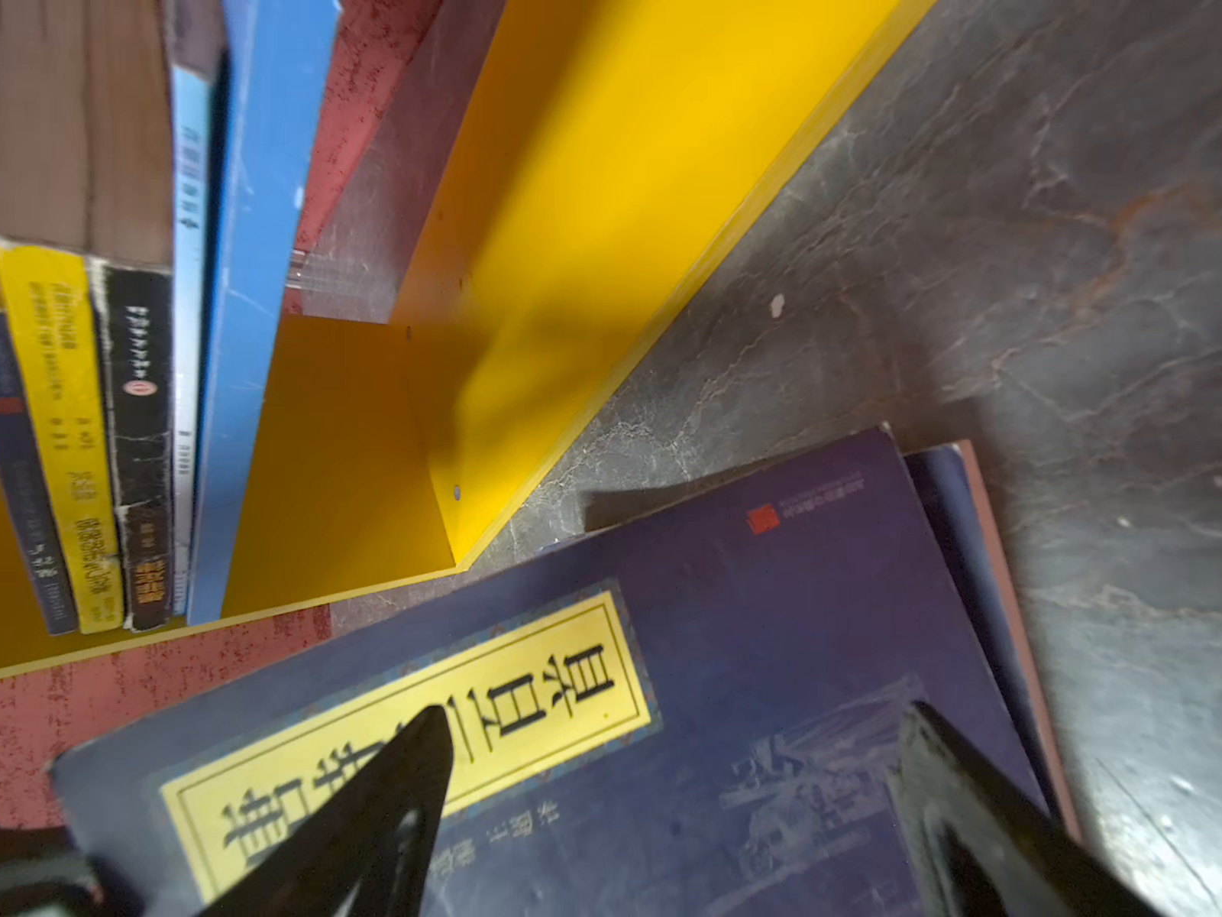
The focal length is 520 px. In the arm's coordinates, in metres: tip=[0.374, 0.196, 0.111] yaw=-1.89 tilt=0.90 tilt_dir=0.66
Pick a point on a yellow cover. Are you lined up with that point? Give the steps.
Yellow cover: pixel (88, 536)
Spot straight below the gripper: (802, 658)
Error right in the picture ≈ -0.205 m
Error up in the picture ≈ 0.020 m
Picture right, in the arm's axes = (cos(yaw), sin(yaw)) = (cos(-1.89), sin(-1.89)) = (-0.314, -0.949)
Picture up, in the arm's axes = (-sin(yaw), cos(yaw)) = (0.949, -0.314)
Move = error right × picture right + error up × picture up = -0.205 × (-0.314, -0.949) + 0.020 × (0.949, -0.314) = (0.083, 0.188) m
Target = tip + move = (0.374, 0.196) + (0.083, 0.188) = (0.457, 0.384) m
Length of the move = √(0.083² + 0.188²) = 0.206 m
Lined up (within 0.02 m)? 0.206 ≥ 0.02, so no
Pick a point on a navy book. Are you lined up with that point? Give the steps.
Navy book: pixel (678, 679)
Spot straight below the gripper: (802, 658)
Error right in the picture ≈ -0.021 m
Error up in the picture ≈ -0.004 m
Picture right, in the arm's axes = (cos(yaw), sin(yaw)) = (cos(-1.89), sin(-1.89)) = (-0.314, -0.949)
Picture up, in the arm's axes = (-sin(yaw), cos(yaw)) = (0.949, -0.314)
Move = error right × picture right + error up × picture up = -0.021 × (-0.314, -0.949) + (-0.004) × (0.949, -0.314) = (0.003, 0.021) m
Target = tip + move = (0.374, 0.196) + (0.003, 0.021) = (0.377, 0.217) m
Length of the move = √(0.003² + 0.021²) = 0.021 m
Lined up (within 0.02 m)? 0.021 ≥ 0.02, so no
